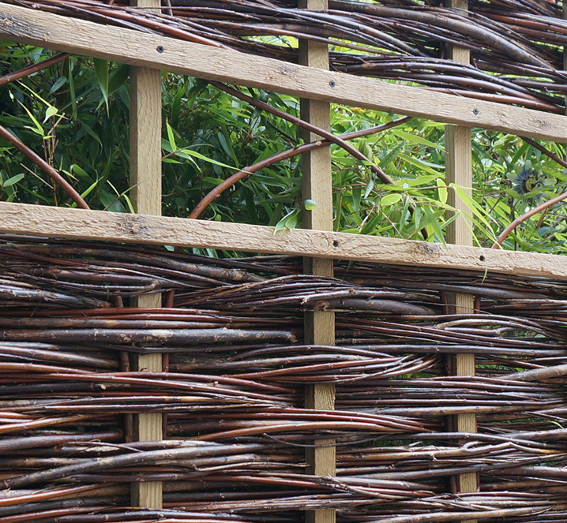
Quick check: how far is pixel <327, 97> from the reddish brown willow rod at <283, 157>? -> 0.10 m
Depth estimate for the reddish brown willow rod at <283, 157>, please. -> 1.41 m
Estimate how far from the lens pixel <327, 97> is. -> 1.41 m
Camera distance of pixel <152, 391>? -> 1.31 m
